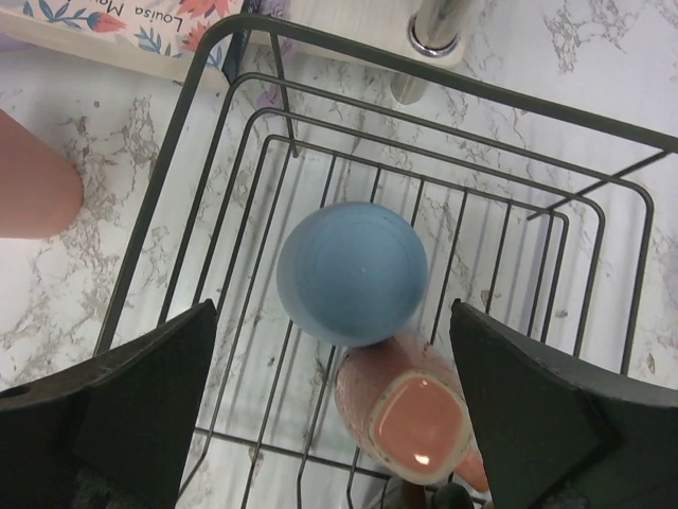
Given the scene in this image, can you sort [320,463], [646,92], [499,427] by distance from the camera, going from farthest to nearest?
[646,92] → [320,463] → [499,427]

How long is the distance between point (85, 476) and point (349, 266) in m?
0.104

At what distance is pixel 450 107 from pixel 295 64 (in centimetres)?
11.9

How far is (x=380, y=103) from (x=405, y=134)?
1.14 inches

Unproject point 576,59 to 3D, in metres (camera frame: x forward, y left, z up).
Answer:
(0.314, -0.184, 0.150)

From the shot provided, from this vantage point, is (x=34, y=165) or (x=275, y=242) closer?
(x=34, y=165)

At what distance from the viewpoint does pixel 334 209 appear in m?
0.164

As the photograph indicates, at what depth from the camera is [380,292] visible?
0.520 ft

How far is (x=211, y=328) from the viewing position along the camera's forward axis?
145 mm

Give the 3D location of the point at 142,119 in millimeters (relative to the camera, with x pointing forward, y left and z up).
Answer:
(290, 137, 96)

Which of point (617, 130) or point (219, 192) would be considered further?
point (219, 192)

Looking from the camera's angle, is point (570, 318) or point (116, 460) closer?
point (116, 460)

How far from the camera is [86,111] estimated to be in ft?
0.946

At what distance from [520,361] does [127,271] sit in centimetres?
15.0

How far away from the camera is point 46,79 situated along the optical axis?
28.9 centimetres

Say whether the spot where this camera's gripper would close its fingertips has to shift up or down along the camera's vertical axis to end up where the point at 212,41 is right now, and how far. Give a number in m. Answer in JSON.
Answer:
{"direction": "up", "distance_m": 0.115}

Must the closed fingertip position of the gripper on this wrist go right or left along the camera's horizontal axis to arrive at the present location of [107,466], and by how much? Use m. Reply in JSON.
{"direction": "left", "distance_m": 0.043}

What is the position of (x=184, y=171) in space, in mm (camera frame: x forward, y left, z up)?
(288, 106, 59)

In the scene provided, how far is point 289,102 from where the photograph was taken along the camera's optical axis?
29.8 centimetres

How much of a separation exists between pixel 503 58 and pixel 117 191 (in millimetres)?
298

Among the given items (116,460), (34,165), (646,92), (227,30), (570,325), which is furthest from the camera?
(646,92)

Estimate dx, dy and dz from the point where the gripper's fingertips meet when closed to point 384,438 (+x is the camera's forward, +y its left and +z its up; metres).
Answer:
(0.022, -0.021, -0.055)

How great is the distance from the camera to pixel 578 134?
30.8 cm

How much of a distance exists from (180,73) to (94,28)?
1.70 inches

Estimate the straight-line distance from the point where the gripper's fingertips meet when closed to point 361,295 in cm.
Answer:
1.5

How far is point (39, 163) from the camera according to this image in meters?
0.230

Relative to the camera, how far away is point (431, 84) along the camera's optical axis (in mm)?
306
